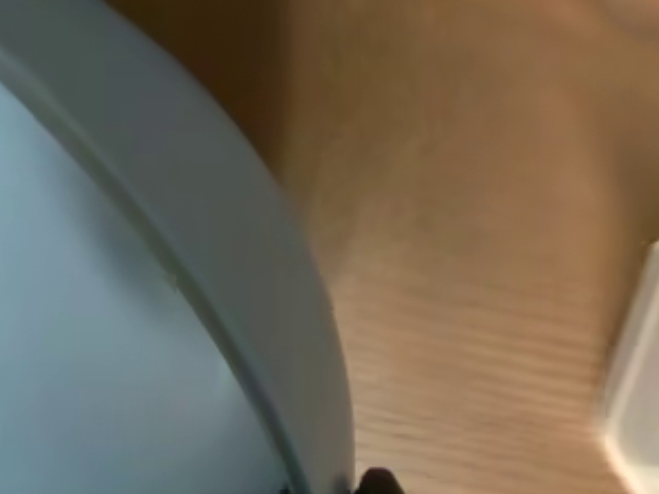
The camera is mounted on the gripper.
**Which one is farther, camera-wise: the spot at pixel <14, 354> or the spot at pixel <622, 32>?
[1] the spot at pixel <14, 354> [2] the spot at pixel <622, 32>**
[2]

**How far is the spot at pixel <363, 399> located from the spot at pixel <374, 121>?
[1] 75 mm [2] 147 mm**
[1]

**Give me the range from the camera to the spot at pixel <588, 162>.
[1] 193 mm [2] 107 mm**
[1]

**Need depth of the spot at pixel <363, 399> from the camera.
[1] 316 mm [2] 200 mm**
[2]

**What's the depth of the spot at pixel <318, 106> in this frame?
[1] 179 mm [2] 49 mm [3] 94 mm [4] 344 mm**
[1]

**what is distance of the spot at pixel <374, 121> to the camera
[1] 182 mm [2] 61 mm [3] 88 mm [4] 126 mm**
[1]

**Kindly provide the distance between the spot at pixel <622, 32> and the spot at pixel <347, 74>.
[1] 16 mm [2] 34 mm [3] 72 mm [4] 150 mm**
[3]

